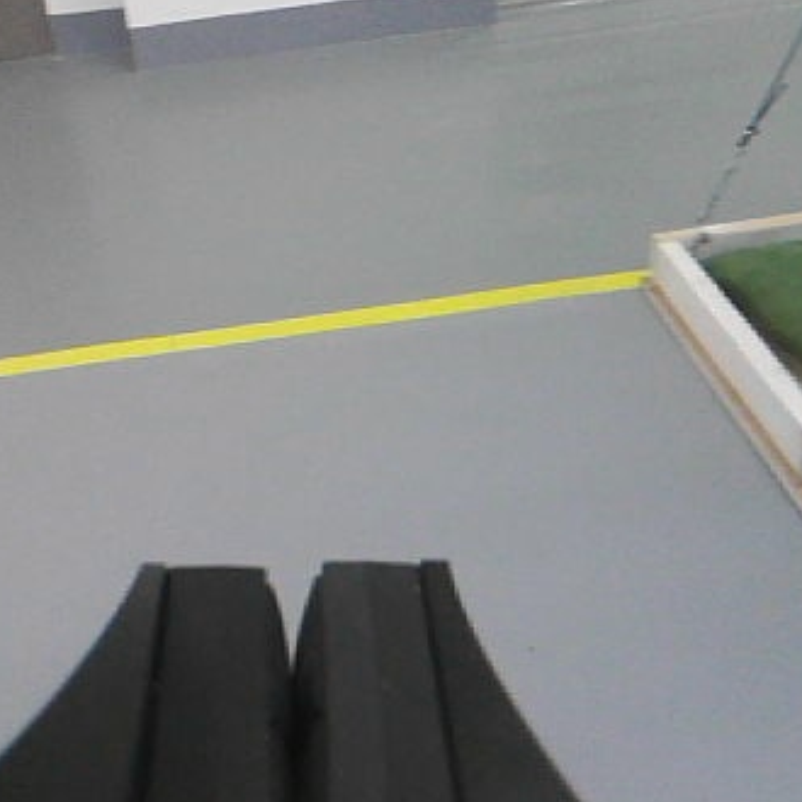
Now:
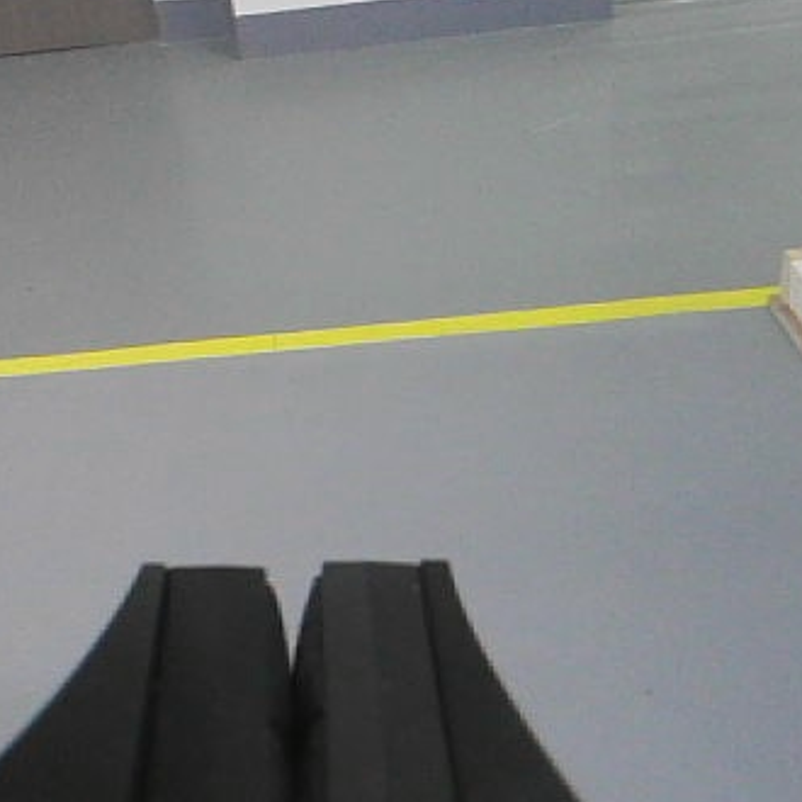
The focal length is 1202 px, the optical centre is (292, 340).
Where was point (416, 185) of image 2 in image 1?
[309, 187]
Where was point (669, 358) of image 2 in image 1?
[549, 340]
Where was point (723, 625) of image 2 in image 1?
[599, 584]
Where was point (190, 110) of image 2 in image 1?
[86, 122]
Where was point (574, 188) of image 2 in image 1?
[460, 184]
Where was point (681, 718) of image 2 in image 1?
[561, 671]
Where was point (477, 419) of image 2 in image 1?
[369, 406]
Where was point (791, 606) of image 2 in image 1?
[661, 562]
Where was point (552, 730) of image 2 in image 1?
hidden
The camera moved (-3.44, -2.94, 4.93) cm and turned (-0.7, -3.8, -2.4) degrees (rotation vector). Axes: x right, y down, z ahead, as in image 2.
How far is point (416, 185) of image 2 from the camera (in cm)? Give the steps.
In image 1: (309, 187)
Lens distortion: small
Corrected for the turn = (309, 187) rotated by (0.7, 3.8, 2.4) degrees = (396, 174)
Shift in x = 396 - 416 = -20 px
Pixels from centre = 396 - 292 = 104 px
Depth = (focal length · move right - pixels from centre · move ahead) / shift = (1202 · (-3.44) - 104 · 4.93) / (-20) = (-4134.88 - 512.72) / (-20) = -4647.6 / (-20) = 232.4 cm
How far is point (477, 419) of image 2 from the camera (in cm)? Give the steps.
In image 1: (369, 406)
Lens distortion: small
Corrected for the turn = (369, 406) rotated by (0.7, 3.8, 2.4) degrees = (447, 397)
Shift in x = 447 - 477 = -30 px
Pixels from centre = 447 - 292 = 155 px
Depth = (focal length · move right - pixels from centre · move ahead) / shift = (1202 · (-3.44) - 155 · 4.93) / (-30) = (-4134.88 - 764.15) / (-30) = -4899.03 / (-30) = 163.3 cm
